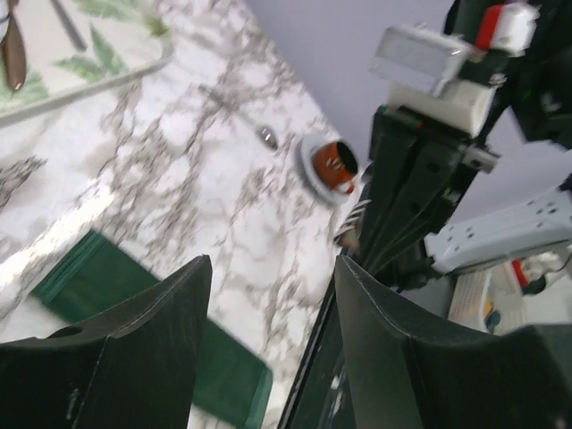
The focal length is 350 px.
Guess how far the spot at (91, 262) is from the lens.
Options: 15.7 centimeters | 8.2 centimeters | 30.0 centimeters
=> 30.0 centimeters
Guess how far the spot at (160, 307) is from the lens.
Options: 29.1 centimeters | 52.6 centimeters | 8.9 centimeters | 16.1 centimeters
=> 8.9 centimeters
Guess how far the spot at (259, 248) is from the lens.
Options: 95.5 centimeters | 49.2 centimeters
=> 49.2 centimeters
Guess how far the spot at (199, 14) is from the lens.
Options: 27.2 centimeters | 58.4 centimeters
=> 58.4 centimeters
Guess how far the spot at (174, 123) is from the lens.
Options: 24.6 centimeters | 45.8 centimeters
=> 45.8 centimeters
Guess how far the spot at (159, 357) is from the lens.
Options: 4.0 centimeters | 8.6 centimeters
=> 8.6 centimeters
